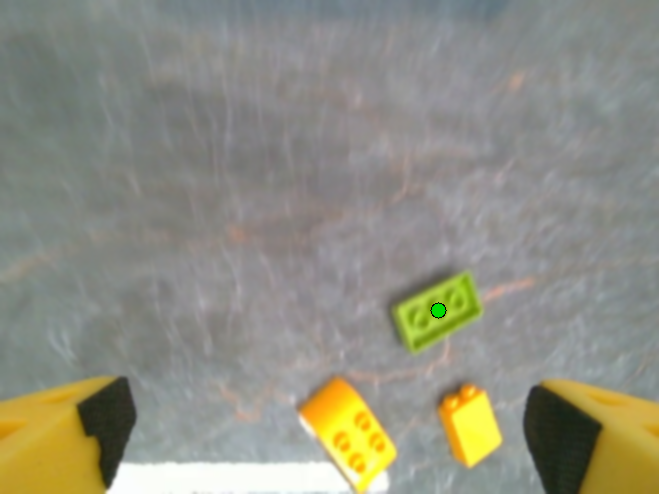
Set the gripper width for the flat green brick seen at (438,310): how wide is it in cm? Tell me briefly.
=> The flat green brick seen at (438,310) is roughly 3.5 cm across.
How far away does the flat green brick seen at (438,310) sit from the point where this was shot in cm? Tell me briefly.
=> The distance from the camera to the flat green brick seen at (438,310) is 27.4 cm.
